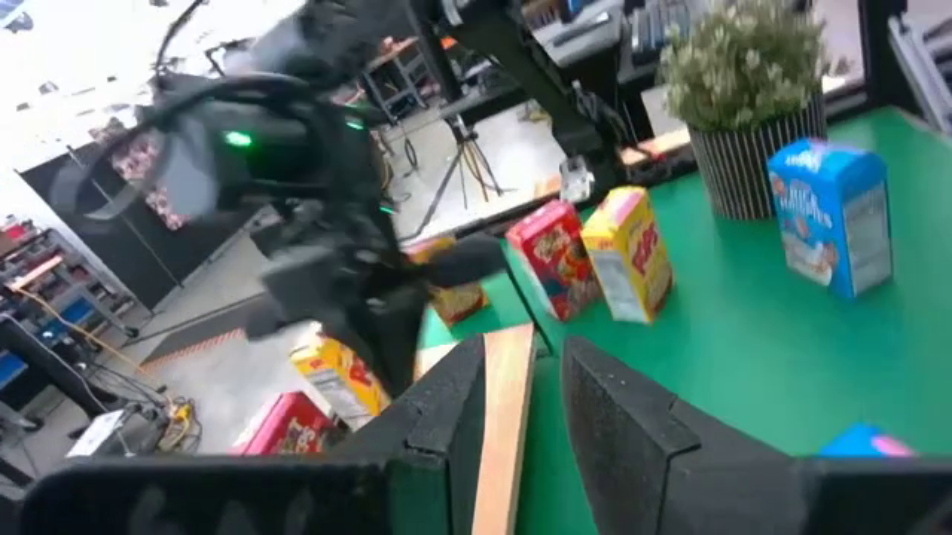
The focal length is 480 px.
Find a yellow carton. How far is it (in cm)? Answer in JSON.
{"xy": [626, 250], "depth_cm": 46.0}
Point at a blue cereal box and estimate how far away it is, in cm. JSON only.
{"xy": [827, 177], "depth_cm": 36.1}
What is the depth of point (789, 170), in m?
0.397
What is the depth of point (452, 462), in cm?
6.4
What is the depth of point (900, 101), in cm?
59.2
